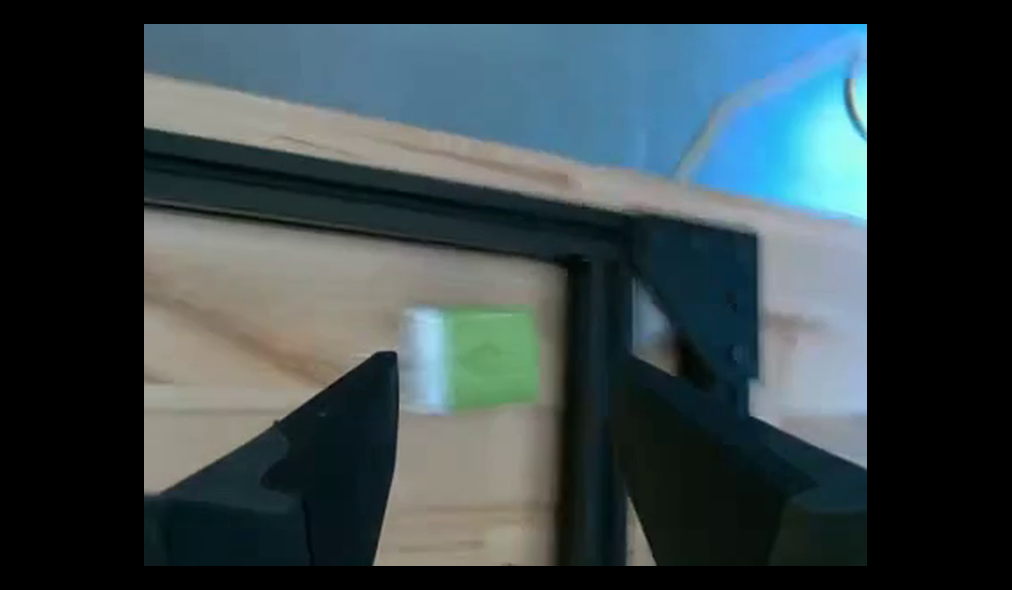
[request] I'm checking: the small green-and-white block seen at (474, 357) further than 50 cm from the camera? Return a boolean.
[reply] false
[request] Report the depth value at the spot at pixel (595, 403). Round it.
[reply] 21 cm
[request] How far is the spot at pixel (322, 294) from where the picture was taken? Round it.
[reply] 19 cm
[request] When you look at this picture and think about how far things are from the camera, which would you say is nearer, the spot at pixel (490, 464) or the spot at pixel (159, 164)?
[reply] the spot at pixel (159, 164)
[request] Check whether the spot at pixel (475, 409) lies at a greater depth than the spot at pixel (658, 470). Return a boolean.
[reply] true
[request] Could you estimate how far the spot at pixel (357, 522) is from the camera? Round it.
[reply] 7 cm
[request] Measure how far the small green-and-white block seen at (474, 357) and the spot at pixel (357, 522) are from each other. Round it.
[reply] 13 cm
